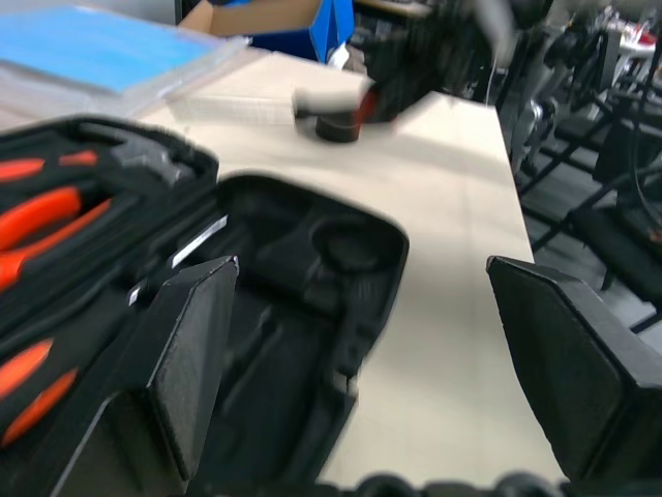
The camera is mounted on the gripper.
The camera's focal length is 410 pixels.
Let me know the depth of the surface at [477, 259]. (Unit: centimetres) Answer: 30.6 centimetres or so.
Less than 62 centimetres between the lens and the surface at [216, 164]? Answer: yes
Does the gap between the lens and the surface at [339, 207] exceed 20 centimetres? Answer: yes
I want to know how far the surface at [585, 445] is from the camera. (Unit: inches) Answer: Roughly 2.6 inches from the viewpoint.
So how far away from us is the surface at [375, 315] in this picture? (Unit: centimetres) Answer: Approximately 20.6 centimetres.
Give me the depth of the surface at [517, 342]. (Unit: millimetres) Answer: About 88 millimetres from the camera.
